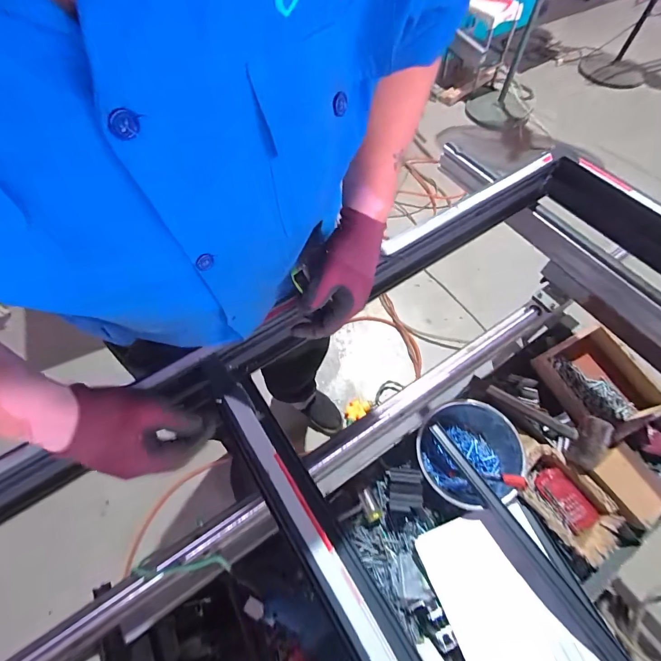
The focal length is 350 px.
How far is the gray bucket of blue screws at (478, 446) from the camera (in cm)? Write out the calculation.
Edge pixels: (471, 399), (471, 511)
True size ≈ 24.5 cm
Size in the image = 511 - 399 = 112 px
Distance from the camera = focal length × true size / size in the image = 350 × 24.5 / 112 = 76.6 cm
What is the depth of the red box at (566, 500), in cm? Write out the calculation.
Edge pixels: (539, 470), (591, 527)
True size ≈ 15.6 cm
Size in the image = √((591 - 539)² + (527 - 470)²) = 77 px
Distance from the camera = focal length × true size / size in the image = 350 × 15.6 / 77 = 70.9 cm
